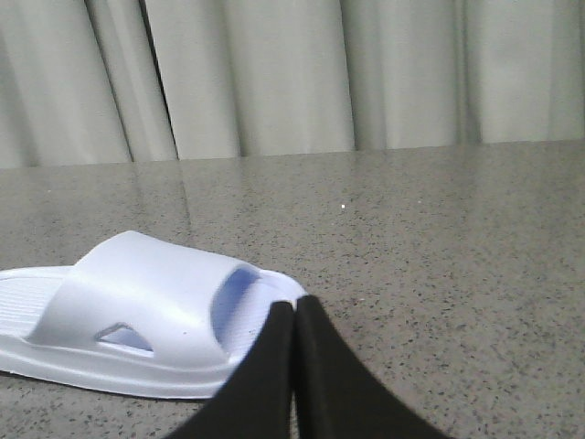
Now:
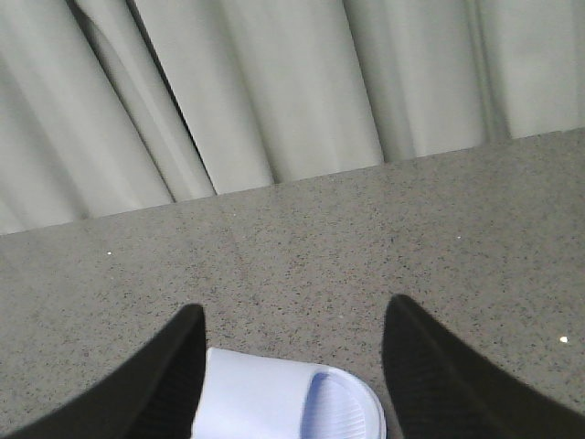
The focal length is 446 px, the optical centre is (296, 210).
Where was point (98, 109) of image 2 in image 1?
[72, 47]
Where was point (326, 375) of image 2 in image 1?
[257, 277]
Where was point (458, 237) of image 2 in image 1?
[419, 202]
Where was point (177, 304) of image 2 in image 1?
[109, 230]
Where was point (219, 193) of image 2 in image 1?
[182, 158]
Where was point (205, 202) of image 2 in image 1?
[165, 163]
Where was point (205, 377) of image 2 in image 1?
on the gripper
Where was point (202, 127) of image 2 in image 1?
[176, 83]
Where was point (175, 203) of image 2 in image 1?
[133, 162]
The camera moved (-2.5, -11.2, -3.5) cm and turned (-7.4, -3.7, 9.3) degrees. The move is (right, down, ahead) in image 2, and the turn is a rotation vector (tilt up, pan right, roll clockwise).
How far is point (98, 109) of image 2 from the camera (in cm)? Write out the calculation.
Match in image 1: (72, 47)
Lens distortion: small
Corrected for the turn = (72, 47) rotated by (7.4, 3.7, -9.3) degrees = (68, 23)
Parallax in y = 23 − 109 = -86 px
Pixels from centre = 23 − 210 = -187 px
Depth = (focal length × move down − pixels from centre × move ahead) ÷ parallax = (446 × (-11.2) − (-187) × (-3.5)) ÷ (-86) = (-4995.2 − 654.5) ÷ (-86) = -5649.7 ÷ (-86) = 65.7 cm
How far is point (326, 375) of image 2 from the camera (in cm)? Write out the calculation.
Match in image 1: (257, 277)
Lens distortion: small
Corrected for the turn = (257, 277) rotated by (7.4, 3.7, -9.3) degrees = (293, 222)
Parallax in y = 222 − 375 = -153 px
Pixels from centre = 222 − 210 = 12 px
Depth = (focal length × move down − pixels from centre × move ahead) ÷ parallax = (446 × (-11.2) − 12 × (-3.5)) ÷ (-153) = (-4995.2 − (-42)) ÷ (-153) = -4953.2 ÷ (-153) = 32.4 cm
